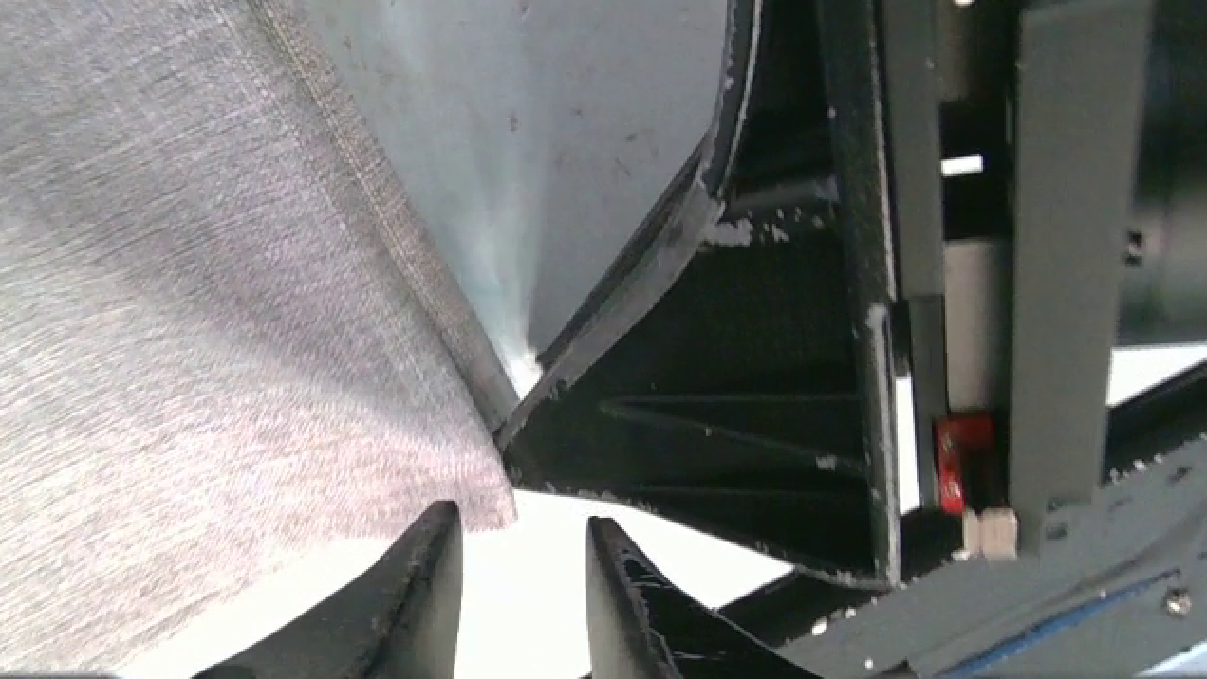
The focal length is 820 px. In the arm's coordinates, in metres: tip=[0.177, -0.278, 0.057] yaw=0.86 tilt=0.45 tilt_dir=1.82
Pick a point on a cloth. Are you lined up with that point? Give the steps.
Cloth: at (111, 370)
Where the gripper would land: (460, 409)
Gap right in the picture ≈ -0.072 m
Gap up in the picture ≈ 0.018 m
Picture right, in the arm's axes = (cos(yaw), sin(yaw)) = (cos(0.86), sin(0.86)) = (0.652, 0.758)
Picture up, in the arm's axes = (-sin(yaw), cos(yaw)) = (-0.758, 0.652)
Move = gap right · picture right + gap up · picture up = -0.072 · (0.652, 0.758) + 0.018 · (-0.758, 0.652) = (-0.061, -0.043) m
Goal = tip + move = (0.177, -0.278) + (-0.061, -0.043) = (0.116, -0.321) m
Length of the move = √((-0.061)² + (-0.043)²) = 0.075 m
Lined up (within 0.02 m)? 0.075 ≥ 0.02, so no
